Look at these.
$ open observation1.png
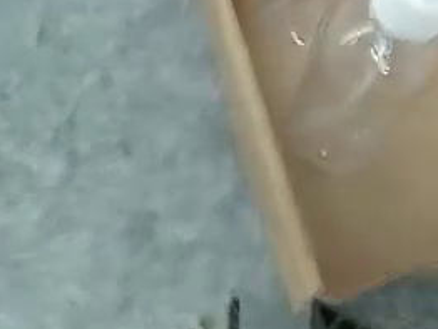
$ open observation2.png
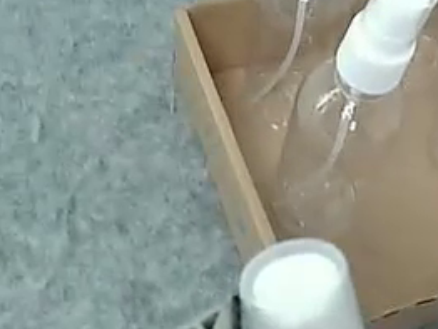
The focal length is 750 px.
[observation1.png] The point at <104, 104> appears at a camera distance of 0.35 meters.
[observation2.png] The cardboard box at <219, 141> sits 0.35 meters from the camera.
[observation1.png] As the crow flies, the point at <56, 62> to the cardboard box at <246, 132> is 0.09 meters.
